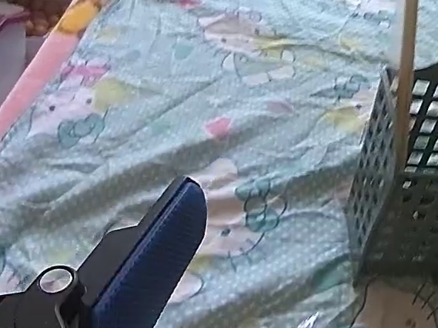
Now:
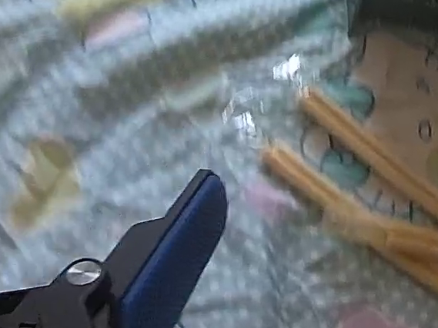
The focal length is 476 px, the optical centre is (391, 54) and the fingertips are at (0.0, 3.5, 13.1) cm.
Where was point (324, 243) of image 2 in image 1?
out of view
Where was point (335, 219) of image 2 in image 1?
out of view
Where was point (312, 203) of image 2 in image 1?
out of view
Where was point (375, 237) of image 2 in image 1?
out of view
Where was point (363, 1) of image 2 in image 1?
[364, 262]
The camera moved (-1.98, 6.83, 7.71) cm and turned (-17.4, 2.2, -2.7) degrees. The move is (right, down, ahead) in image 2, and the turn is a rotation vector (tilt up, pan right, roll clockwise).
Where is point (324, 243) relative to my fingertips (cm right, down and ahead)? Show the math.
Match in image 1: out of view, so can't triangulate
Estimated depth: about 16.1 cm
Right of the camera: about -2.4 cm
Down from the camera: about 6.8 cm
Offset = (right, down, depth) - fingertips = (-2.4, 6.8, 16.1) - (0.0, 3.5, 13.1) = (-2.4, 3.3, 3.0) cm
Would the fingertips close on that exact spot? no
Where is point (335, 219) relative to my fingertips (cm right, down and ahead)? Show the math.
Match in image 1: out of view, so can't triangulate
Estimated depth: about 16.7 cm
Right of the camera: about -2.1 cm
Down from the camera: about 6.1 cm
Offset = (right, down, depth) - fingertips = (-2.1, 6.1, 16.7) - (0.0, 3.5, 13.1) = (-2.1, 2.6, 3.6) cm
Would the fingertips close on that exact spot? no
